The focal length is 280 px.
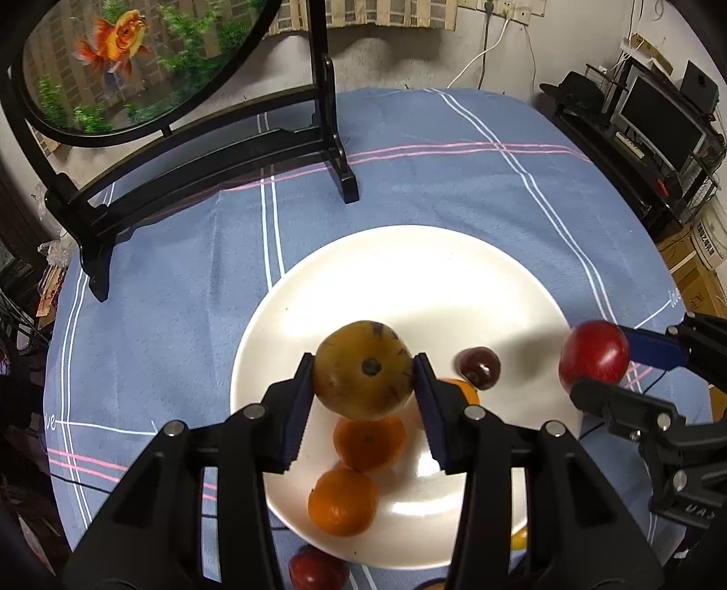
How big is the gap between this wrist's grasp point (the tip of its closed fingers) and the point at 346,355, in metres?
0.024

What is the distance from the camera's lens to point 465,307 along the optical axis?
0.214m

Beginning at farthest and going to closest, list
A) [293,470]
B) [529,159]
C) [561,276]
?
[529,159], [561,276], [293,470]

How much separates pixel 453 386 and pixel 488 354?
0.102 m

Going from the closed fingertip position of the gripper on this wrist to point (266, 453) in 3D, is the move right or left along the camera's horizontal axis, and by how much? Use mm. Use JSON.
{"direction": "left", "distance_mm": 26}

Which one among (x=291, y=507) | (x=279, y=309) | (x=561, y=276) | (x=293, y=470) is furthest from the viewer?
(x=561, y=276)

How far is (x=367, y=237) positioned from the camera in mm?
217

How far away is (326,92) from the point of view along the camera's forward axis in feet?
0.752

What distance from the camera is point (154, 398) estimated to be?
178 mm

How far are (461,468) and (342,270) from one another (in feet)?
0.562

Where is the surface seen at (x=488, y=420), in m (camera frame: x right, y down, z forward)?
(0.037, 0.039, 0.070)

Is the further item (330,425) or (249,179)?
(249,179)

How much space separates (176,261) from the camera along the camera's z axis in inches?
9.74

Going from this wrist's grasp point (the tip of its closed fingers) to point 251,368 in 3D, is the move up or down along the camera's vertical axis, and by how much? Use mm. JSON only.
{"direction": "down", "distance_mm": 20}

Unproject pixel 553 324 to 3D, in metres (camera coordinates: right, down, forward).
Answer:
(0.151, 0.029, 0.184)

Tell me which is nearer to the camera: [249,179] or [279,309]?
[279,309]

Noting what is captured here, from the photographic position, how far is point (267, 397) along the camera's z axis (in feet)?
0.284

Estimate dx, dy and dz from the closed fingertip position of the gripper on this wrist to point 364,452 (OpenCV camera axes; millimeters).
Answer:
(1, 60, 9)

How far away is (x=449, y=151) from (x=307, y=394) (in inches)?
12.84

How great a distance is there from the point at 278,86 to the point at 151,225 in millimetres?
723

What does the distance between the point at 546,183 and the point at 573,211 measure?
0.168 ft

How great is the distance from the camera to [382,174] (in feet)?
0.984

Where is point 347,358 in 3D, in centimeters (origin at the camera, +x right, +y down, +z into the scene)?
(-0.6, 2.8, 10.9)

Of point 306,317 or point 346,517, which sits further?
point 306,317

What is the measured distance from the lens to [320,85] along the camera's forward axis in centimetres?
22.3

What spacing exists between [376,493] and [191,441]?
0.383 ft

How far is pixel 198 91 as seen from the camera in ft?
0.592
